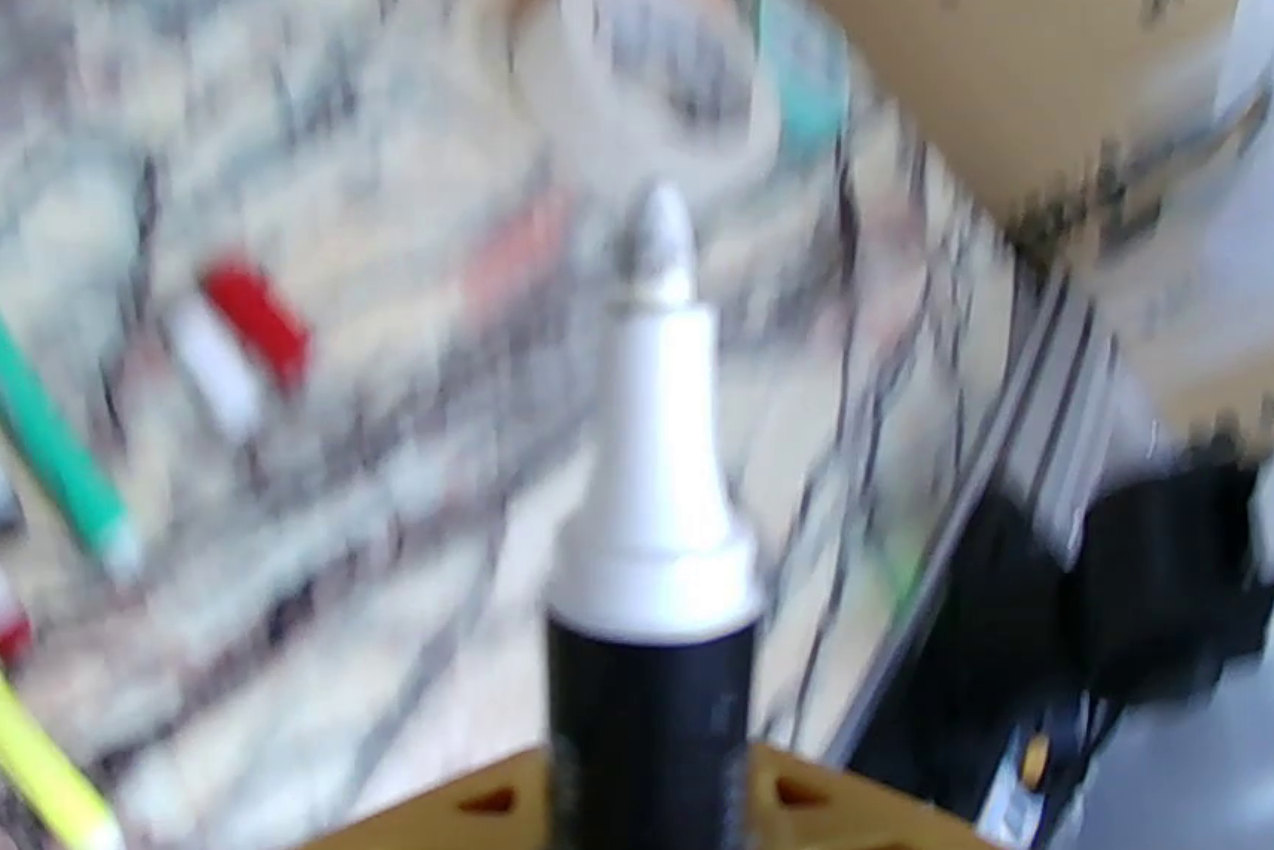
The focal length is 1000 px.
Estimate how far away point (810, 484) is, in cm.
38.5
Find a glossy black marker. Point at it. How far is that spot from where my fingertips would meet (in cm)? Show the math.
Where the fingertips would meet: pixel (586, 751), depth ≈ 9.2 cm
Glossy black marker: pixel (654, 606), depth ≈ 5.6 cm
Ahead = object depth − fingertip depth = 5.6 − 9.2 = -3.6 cm
Right of the fingertips ≈ 0.6 cm
Down from the fingertips ≈ -2.7 cm
Total distance = √(ahead² + right² + down²) = √((-3.6)² + 0.6² + (-2.7)²) = 4.5 cm
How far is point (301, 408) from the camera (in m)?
0.278
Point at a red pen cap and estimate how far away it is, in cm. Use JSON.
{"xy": [237, 288], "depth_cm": 26.9}
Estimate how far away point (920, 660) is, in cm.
37.1
